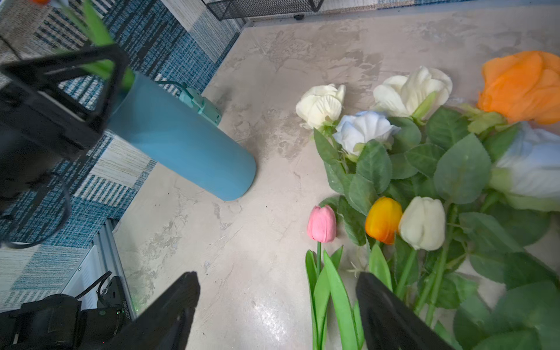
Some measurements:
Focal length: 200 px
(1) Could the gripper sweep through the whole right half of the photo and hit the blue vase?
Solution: no
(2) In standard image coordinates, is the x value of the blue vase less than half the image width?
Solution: yes
